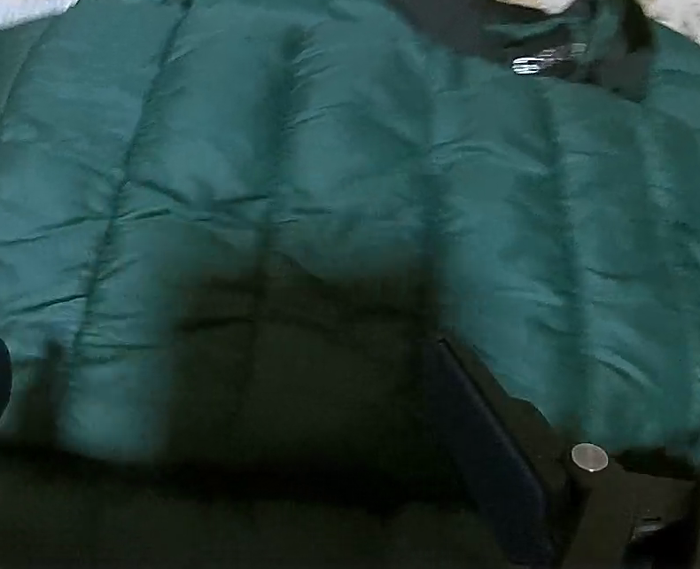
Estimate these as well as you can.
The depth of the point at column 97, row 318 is 13.7 centimetres.
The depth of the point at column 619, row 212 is 18.1 centimetres.
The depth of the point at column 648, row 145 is 20.2 centimetres.
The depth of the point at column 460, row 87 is 19.1 centimetres.
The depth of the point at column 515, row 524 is 8.2 centimetres.
